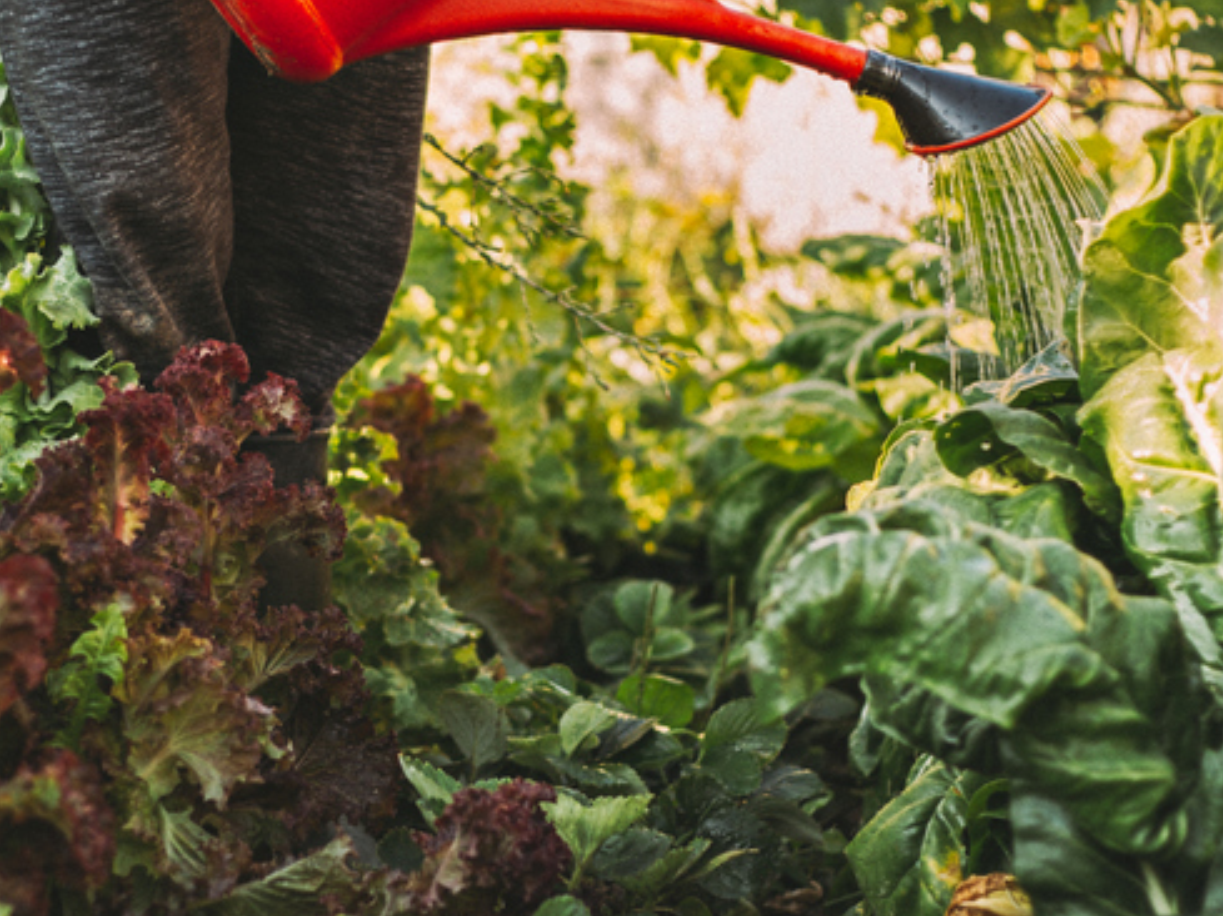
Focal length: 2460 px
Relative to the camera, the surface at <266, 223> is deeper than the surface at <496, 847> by 0.28 m.
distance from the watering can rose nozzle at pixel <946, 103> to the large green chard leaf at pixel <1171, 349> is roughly 0.21 m
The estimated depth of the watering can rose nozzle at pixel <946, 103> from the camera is 1.33 m.
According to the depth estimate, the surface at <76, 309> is 1.35 m from the camera.
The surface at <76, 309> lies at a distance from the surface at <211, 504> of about 0.18 m.
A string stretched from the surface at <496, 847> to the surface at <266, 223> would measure 0.46 m.
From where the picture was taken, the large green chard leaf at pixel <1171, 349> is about 1.19 m away.
